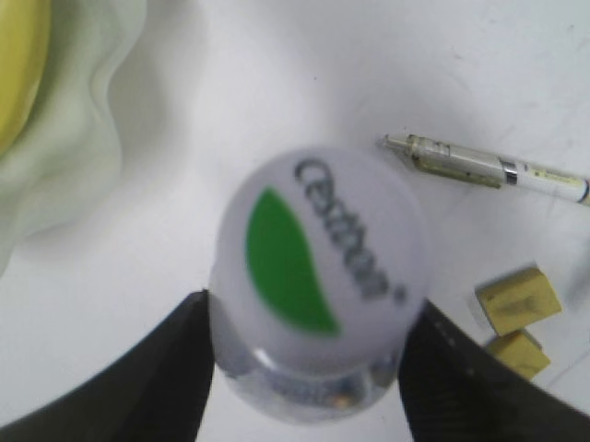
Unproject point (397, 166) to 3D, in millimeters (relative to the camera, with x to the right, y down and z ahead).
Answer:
(49, -19, 219)

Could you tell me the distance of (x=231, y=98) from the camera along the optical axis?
8.60 inches

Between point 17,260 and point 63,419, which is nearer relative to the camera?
point 63,419

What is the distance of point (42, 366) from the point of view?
0.251 meters

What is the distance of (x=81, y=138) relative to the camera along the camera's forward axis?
22.2cm

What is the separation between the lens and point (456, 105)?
8.35 inches

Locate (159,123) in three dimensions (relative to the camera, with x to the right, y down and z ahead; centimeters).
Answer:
(-6.7, -4.0, 22.3)

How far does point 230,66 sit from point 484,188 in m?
0.134

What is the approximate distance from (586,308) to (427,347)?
176mm

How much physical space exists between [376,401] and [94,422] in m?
0.206

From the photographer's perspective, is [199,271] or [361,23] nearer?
[361,23]

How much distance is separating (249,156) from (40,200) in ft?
0.304

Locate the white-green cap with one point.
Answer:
[318,260]

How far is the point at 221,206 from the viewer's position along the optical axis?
8.99 inches

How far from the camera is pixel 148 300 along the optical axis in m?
0.240

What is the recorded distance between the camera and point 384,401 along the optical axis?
242 millimetres

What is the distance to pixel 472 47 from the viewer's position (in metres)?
0.207

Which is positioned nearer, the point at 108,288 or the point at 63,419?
the point at 63,419
